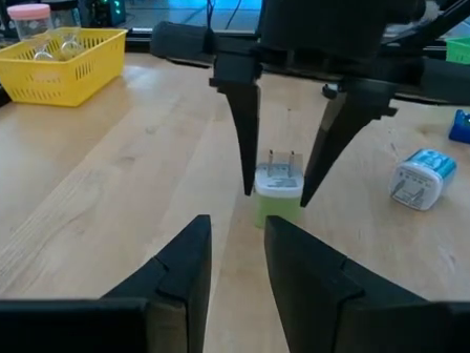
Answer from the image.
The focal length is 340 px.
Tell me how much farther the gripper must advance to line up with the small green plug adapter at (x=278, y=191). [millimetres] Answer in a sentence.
The axial distance from the jaws to the small green plug adapter at (x=278, y=191) is 91 mm.
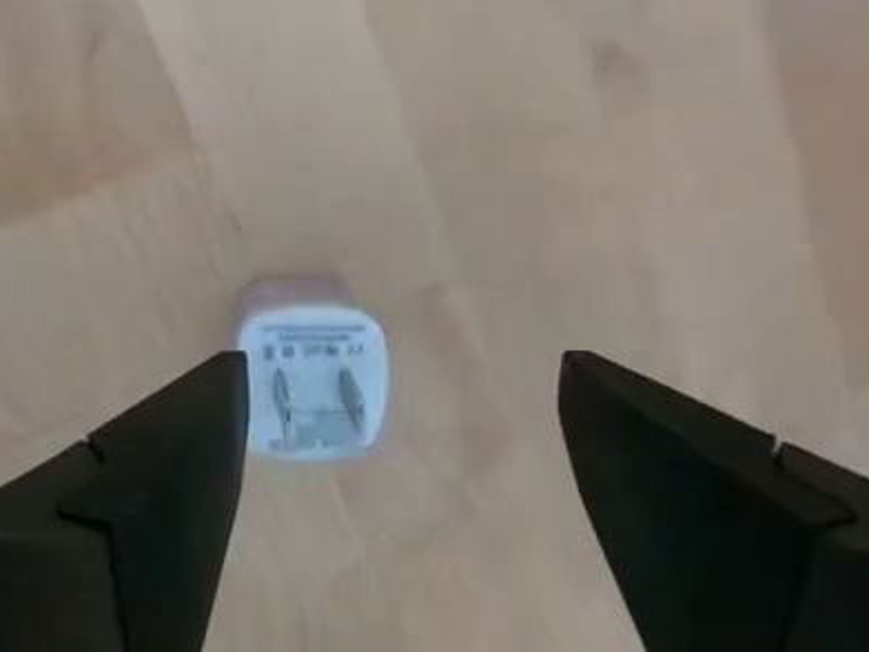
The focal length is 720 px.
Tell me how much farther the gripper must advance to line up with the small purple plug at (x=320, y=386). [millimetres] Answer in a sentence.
The axial distance from the jaws to the small purple plug at (x=320, y=386) is 20 mm.
